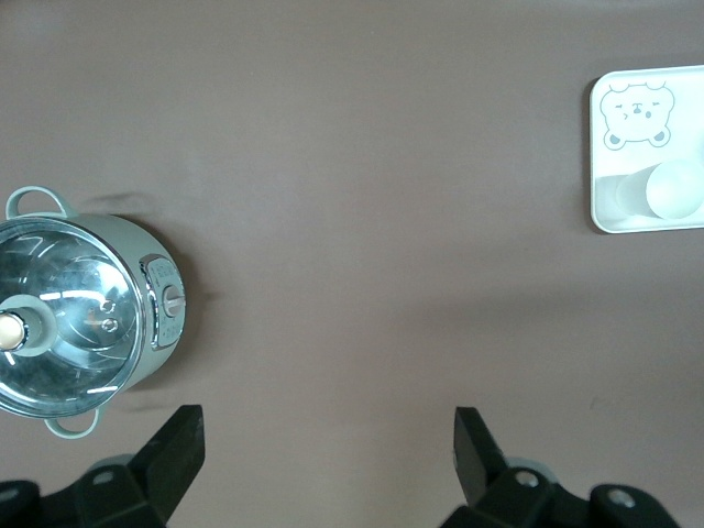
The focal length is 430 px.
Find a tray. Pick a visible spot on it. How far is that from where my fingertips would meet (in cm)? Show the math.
Where the fingertips would meet: at (328, 430), depth: about 16.4 cm
Tray: at (601, 154), depth: about 59.9 cm
Ahead = object depth - fingertip depth = 59.9 - 16.4 = 43.5 cm
Right of the fingertips: about 35.8 cm
Down from the fingertips: about -22.4 cm
Total distance = sqrt(ahead^2 + right^2 + down^2) = sqrt(43.5^2 + 35.8^2 + (-22.4)^2) = 60.6 cm
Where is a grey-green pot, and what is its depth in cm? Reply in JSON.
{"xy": [78, 318], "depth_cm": 54.5}
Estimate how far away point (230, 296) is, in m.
0.630
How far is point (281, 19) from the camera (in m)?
0.586
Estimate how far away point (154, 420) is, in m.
0.650
